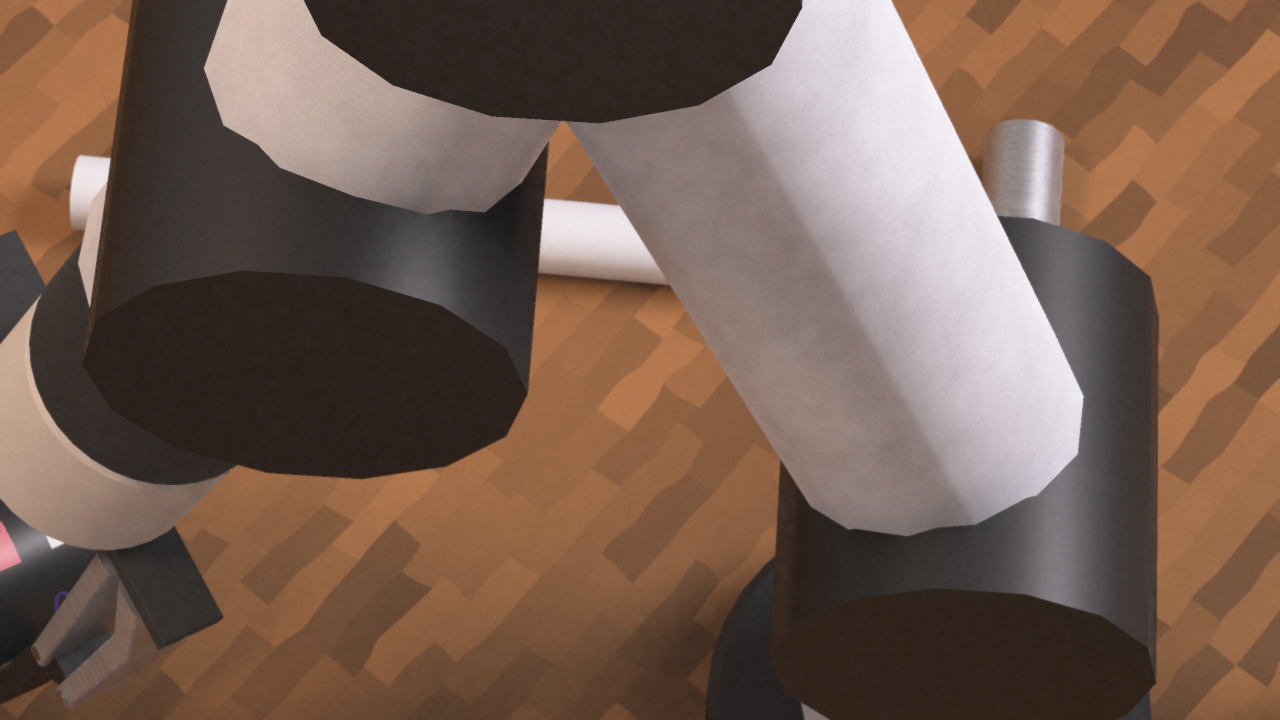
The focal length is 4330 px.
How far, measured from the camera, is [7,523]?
1.304 metres

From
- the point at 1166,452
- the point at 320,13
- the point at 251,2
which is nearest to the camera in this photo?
the point at 320,13

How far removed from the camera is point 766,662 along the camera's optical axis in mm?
1364

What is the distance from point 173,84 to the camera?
3.372 feet

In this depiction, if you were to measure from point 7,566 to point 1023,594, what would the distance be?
1.073 feet

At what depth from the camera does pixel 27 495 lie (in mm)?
1186

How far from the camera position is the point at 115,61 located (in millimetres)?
1506

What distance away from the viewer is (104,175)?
1.455 meters

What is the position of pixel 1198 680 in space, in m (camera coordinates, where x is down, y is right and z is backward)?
(0.104, 0.181, -1.401)

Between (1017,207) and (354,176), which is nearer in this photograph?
(354,176)

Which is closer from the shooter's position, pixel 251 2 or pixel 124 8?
pixel 251 2

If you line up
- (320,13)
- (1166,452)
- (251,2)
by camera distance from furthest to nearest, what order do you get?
(1166,452), (251,2), (320,13)

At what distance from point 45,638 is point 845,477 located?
26.2cm

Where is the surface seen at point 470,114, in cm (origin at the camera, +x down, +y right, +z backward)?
(-5.5, -3.8, -97.3)

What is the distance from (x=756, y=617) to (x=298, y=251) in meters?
0.409

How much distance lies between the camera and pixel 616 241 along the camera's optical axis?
1447 mm

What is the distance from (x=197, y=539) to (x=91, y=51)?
193 millimetres

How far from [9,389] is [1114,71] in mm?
488

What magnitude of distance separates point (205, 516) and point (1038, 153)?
30.5 centimetres

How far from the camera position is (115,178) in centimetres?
103.4

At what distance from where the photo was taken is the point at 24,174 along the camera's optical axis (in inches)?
58.43

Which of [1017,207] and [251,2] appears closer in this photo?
[251,2]

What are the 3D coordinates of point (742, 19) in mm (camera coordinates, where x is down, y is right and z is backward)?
(-72, 22, -910)
